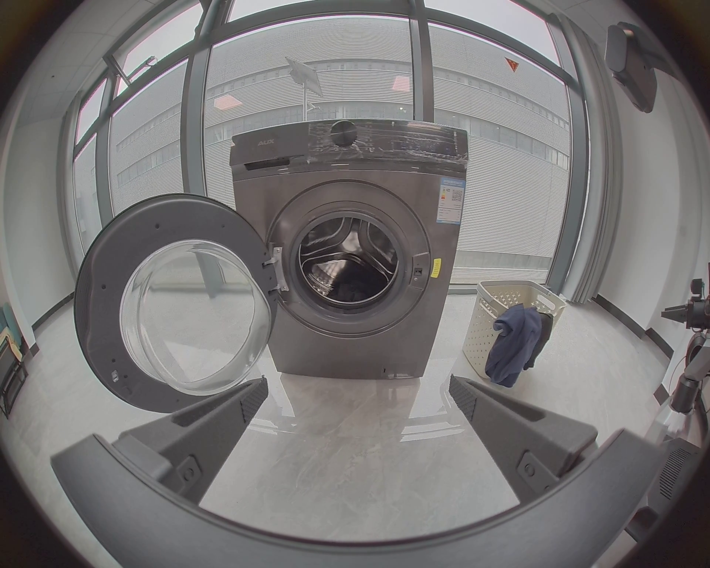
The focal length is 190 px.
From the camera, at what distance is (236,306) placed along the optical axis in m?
0.39

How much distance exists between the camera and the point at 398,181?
1.317ft

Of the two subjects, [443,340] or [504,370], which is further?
[443,340]

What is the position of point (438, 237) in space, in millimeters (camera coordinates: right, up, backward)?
(211, 117, -455)

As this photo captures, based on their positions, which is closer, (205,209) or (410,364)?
(205,209)

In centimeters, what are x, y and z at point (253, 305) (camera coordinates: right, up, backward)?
(-24.1, -5.2, -42.1)

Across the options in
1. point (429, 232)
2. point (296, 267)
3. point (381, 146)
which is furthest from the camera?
point (296, 267)

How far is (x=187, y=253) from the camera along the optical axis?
0.28m

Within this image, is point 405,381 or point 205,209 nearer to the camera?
point 205,209

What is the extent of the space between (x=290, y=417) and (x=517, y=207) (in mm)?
1873

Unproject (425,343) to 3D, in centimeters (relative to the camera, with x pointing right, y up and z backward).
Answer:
(23.7, -20.2, -61.0)

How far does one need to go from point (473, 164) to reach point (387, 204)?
1090 mm

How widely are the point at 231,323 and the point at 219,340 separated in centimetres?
4.9

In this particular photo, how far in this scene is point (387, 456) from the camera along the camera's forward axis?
1.464 feet

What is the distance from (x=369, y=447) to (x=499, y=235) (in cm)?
156.1

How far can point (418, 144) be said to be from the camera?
1.170ft

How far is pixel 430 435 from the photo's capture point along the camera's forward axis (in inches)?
19.42

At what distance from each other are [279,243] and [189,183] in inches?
44.16

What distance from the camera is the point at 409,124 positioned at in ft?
1.13

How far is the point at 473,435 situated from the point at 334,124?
38.13 inches

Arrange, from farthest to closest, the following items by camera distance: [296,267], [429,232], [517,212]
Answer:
[517,212] > [296,267] > [429,232]

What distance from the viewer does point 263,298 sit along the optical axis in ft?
1.21

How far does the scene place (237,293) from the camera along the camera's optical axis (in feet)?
1.27
